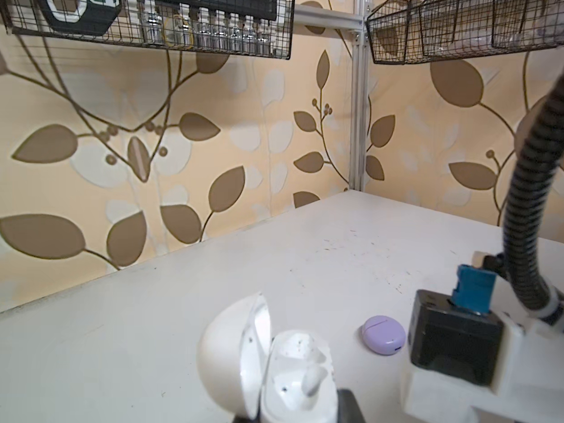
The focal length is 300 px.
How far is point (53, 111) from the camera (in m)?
0.460
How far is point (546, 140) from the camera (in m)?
0.065
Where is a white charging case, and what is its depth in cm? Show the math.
Position in the image: (274, 378)
Endpoints: (245, 418), (331, 359)
Apparent size = √((331 − 245)² + (418 − 359)²) = 104 px
Real size ≈ 2.6 cm
Distance from the camera = focal length × real size ÷ apparent size = 300 × 2.6 ÷ 104 = 7.5 cm
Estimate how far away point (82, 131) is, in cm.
48.9
